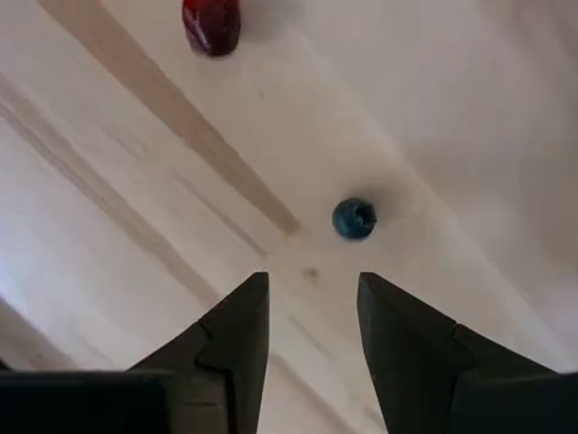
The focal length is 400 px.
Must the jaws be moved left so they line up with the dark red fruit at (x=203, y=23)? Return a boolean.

True

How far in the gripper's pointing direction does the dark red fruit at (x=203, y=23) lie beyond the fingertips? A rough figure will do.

About 3cm.

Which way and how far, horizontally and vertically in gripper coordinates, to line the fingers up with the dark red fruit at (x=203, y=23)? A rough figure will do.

3cm left, 7cm up.

